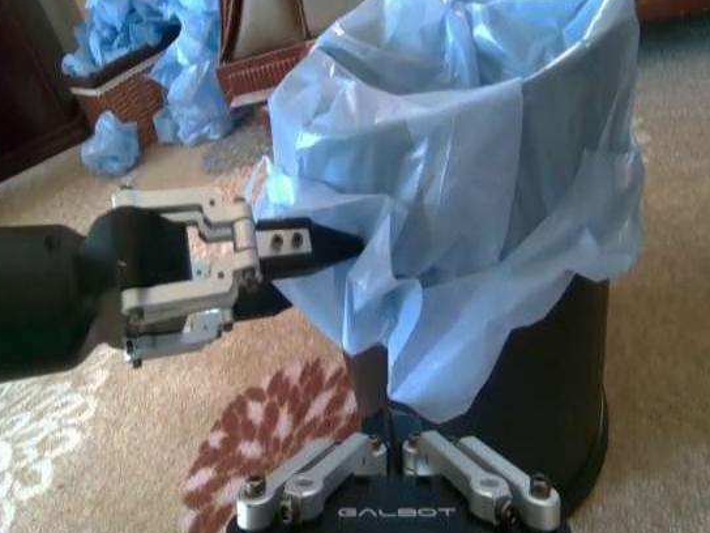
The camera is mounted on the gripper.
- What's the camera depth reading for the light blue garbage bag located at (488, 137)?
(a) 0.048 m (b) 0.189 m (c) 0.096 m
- (b)
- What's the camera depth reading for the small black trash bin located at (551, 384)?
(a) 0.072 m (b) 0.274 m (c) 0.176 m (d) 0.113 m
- (b)
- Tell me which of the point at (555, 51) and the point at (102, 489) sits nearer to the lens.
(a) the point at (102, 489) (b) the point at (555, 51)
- (b)
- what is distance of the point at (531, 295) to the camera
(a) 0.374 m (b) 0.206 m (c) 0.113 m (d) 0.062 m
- (b)
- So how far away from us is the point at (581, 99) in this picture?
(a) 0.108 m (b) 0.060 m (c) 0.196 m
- (c)
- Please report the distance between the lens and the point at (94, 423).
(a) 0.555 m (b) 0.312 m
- (a)
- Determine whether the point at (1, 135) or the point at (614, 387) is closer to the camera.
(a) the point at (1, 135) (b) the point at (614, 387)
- (b)
